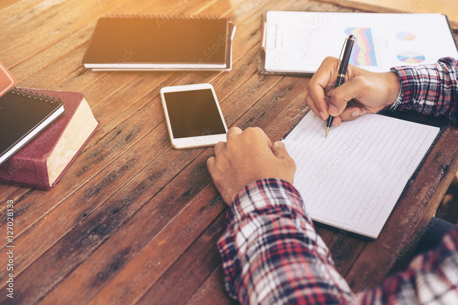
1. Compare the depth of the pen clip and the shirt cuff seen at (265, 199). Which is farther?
the pen clip
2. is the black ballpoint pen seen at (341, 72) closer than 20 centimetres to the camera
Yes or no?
no
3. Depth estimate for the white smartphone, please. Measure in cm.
54.2 centimetres
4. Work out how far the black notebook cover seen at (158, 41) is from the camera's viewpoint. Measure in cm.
63.9 centimetres
